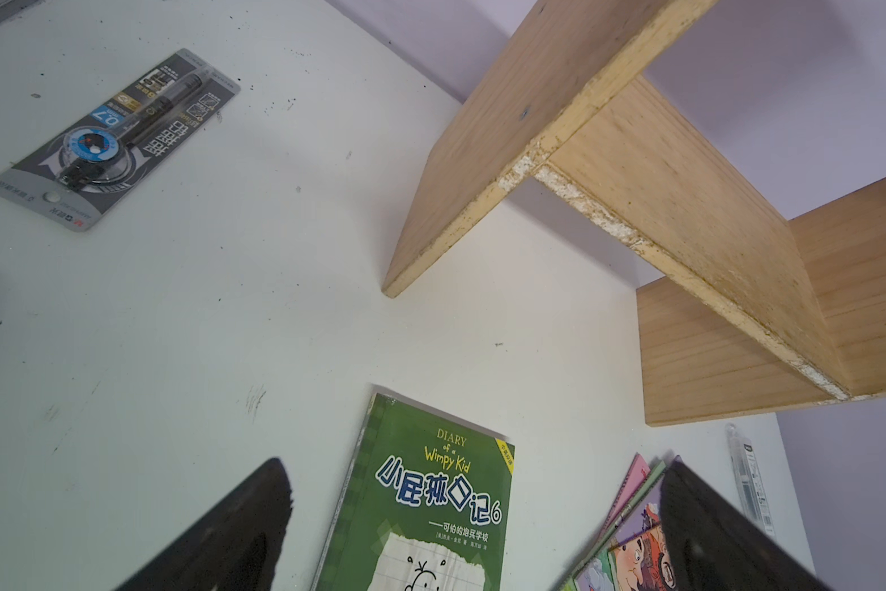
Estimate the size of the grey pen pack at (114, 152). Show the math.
Actual size ≈ 18.1 cm
Endpoints: (32, 210), (224, 75)
Apparent size = √((224 - 32)² + (210 - 75)²) = 235 px
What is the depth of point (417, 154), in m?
0.470
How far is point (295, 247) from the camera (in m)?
0.339
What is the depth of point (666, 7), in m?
0.147
